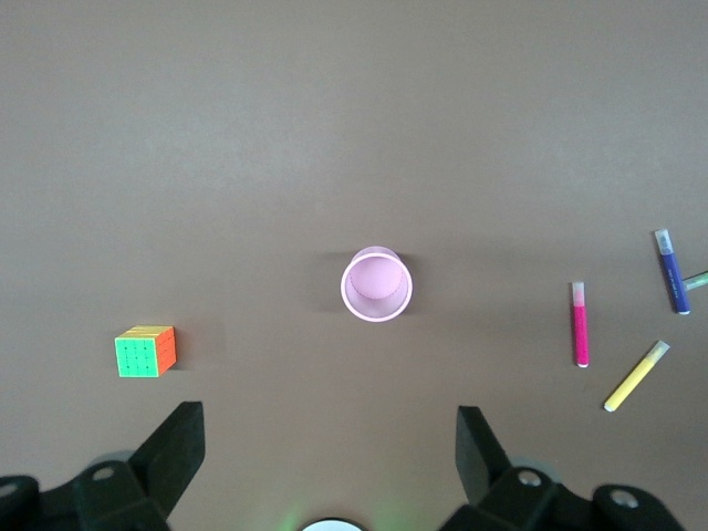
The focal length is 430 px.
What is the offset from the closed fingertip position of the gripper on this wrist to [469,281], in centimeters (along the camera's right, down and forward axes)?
(17.7, -4.6, 47.1)

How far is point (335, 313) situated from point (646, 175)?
48.6cm

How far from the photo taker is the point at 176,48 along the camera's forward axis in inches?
23.49

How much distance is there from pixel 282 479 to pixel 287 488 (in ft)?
0.058

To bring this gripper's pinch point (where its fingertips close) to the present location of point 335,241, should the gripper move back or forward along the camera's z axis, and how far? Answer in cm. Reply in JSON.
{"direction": "forward", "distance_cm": 47.0}

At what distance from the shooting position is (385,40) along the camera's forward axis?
0.583 metres

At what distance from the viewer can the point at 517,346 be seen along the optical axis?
2.131ft

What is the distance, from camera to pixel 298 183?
62.3 centimetres

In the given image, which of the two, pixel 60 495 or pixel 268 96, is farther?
pixel 268 96

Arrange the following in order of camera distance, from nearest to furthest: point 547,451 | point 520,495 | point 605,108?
point 520,495
point 605,108
point 547,451

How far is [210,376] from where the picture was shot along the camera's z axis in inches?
26.82

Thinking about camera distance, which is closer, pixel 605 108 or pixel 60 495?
pixel 60 495

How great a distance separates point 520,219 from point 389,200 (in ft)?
0.624

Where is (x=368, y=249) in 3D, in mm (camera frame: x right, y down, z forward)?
(17, -30, 615)

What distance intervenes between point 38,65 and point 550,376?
2.894ft

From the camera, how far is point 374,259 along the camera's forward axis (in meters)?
0.624

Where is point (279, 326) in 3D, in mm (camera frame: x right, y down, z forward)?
(-120, 87, 662)

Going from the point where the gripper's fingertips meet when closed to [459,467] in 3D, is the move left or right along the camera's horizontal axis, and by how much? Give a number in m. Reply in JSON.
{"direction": "right", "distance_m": 0.046}

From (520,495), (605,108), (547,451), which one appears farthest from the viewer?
(547,451)

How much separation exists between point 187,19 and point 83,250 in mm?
374

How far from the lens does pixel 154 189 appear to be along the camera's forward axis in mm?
634

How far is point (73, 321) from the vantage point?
67.5cm

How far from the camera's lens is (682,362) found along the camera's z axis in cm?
64.2

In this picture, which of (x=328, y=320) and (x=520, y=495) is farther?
(x=328, y=320)

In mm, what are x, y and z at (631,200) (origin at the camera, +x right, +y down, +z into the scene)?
(390, -99, 605)

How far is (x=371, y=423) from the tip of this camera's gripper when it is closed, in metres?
0.550

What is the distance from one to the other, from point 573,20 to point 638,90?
130mm
